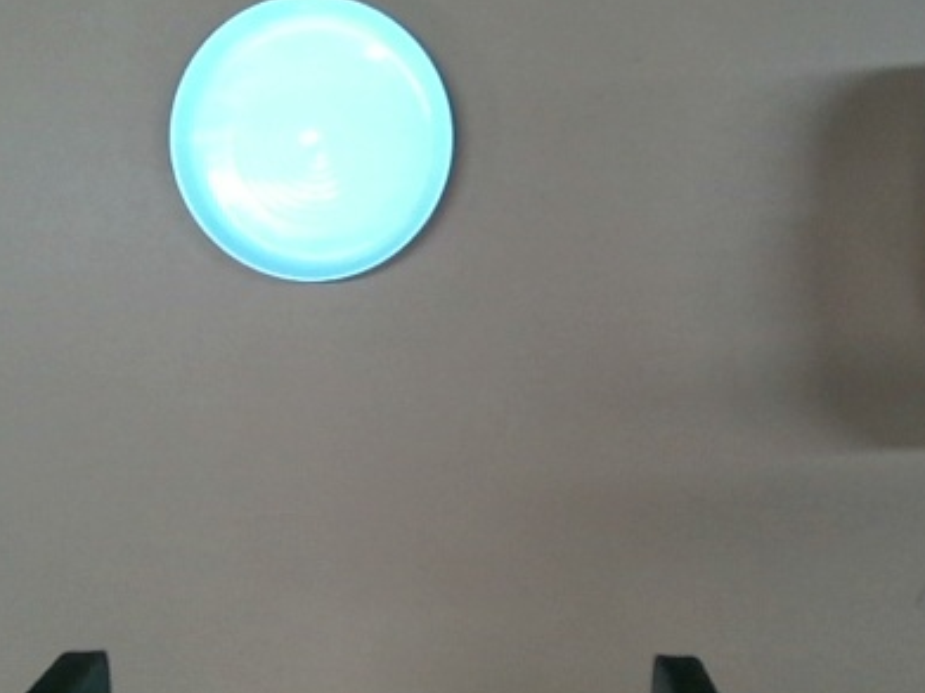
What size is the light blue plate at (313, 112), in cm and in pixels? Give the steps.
Real span ≈ 18.5 cm
Opposite edges: (211, 37), (411, 237)
Span in the image = √((411 − 211)² + (237 − 37)²) = 283 px
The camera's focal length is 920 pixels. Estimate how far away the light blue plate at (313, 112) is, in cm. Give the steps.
Distance from the camera = focal length × real span ÷ span in the image = 920 × 18.5 ÷ 283 = 60.1 cm
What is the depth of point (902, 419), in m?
0.631
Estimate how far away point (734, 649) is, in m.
0.650
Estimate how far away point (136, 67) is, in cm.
61.3
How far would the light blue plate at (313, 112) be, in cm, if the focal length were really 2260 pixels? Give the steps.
Distance from the camera = focal length × real span ÷ span in the image = 2260 × 18.5 ÷ 283 = 147.7 cm
